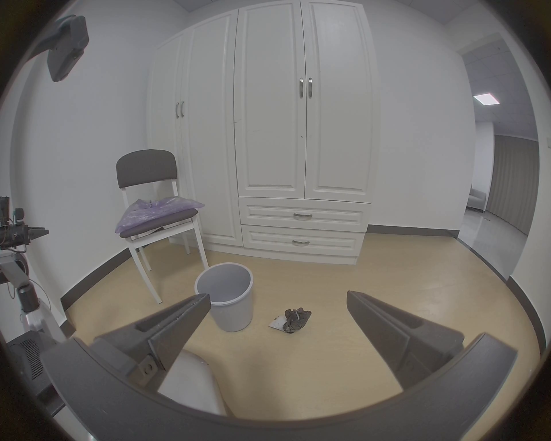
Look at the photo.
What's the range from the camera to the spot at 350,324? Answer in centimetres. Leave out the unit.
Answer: 54.5
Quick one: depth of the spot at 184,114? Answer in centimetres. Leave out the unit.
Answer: 74.0
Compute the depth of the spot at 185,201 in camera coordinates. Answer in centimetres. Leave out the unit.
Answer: 70.1
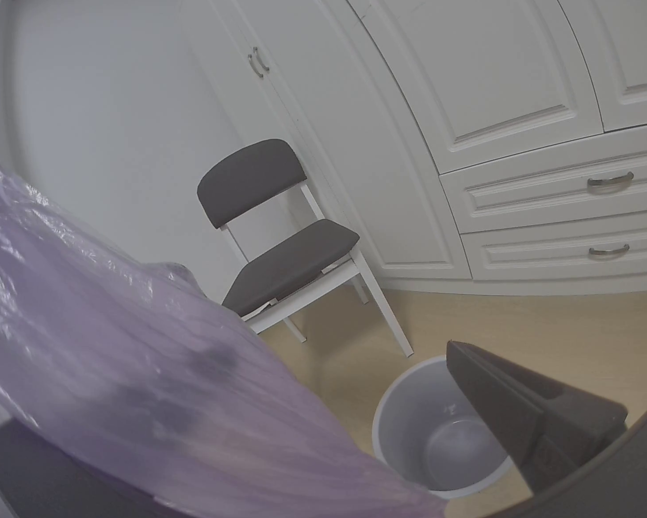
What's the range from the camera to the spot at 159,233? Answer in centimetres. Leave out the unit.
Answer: 96.1
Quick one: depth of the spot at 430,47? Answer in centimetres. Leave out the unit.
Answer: 33.2
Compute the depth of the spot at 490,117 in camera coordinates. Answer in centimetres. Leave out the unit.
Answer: 35.4
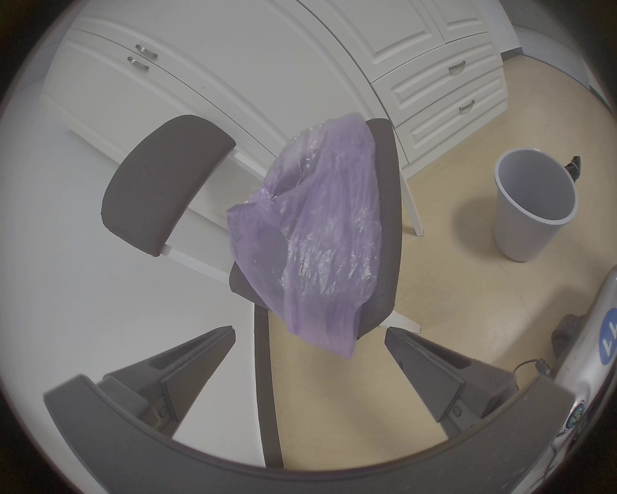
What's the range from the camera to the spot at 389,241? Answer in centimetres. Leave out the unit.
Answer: 14.8
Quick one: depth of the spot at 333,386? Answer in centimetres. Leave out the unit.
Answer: 48.3
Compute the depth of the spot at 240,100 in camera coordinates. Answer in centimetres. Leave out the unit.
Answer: 37.2
